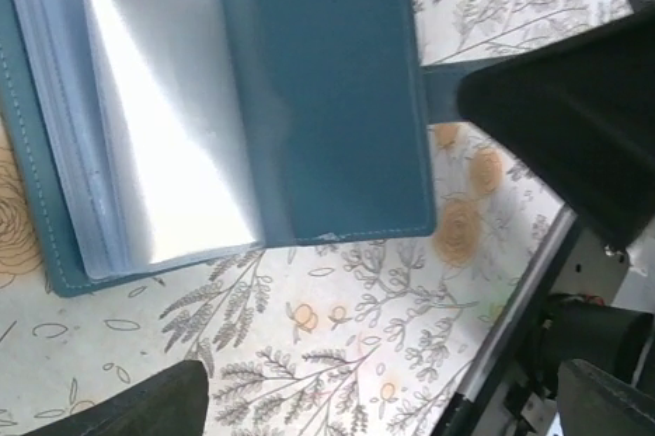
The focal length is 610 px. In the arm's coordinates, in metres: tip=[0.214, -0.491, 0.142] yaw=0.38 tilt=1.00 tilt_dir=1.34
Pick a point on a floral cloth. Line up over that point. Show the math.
Floral cloth: at (334, 331)
Going straight down, the gripper lands at: (180, 310)
Gap right in the picture ≈ 0.075 m
Gap up in the picture ≈ -0.017 m
Picture right, in the arm's axes = (cos(yaw), sin(yaw)) = (cos(0.38), sin(0.38)) = (0.929, 0.371)
Picture up, in the arm's axes = (-sin(yaw), cos(yaw)) = (-0.371, 0.929)
Move = gap right * picture right + gap up * picture up = 0.075 * (0.929, 0.371) + (-0.017) * (-0.371, 0.929) = (0.076, 0.012) m
Target = tip + move = (0.214, -0.491) + (0.076, 0.012) = (0.290, -0.479) m
Length of the move = sqrt(0.076^2 + 0.012^2) = 0.077 m
Lined up before the move (within 0.02 m)? 0.077 >= 0.02, so no
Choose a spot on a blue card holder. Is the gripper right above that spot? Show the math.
Blue card holder: at (342, 100)
Going straight down, the gripper lands at: (180, 310)
Gap right in the picture ≈ 0.042 m
Gap up in the picture ≈ 0.080 m
Picture right, in the arm's axes = (cos(yaw), sin(yaw)) = (cos(0.38), sin(0.38)) = (0.929, 0.371)
Picture up, in the arm's axes = (-sin(yaw), cos(yaw)) = (-0.371, 0.929)
Move = gap right * picture right + gap up * picture up = 0.042 * (0.929, 0.371) + 0.080 * (-0.371, 0.929) = (0.009, 0.090) m
Target = tip + move = (0.214, -0.491) + (0.009, 0.090) = (0.223, -0.401) m
Length of the move = sqrt(0.009^2 + 0.090^2) = 0.090 m
Lined up (within 0.02 m)? 0.090 >= 0.02, so no
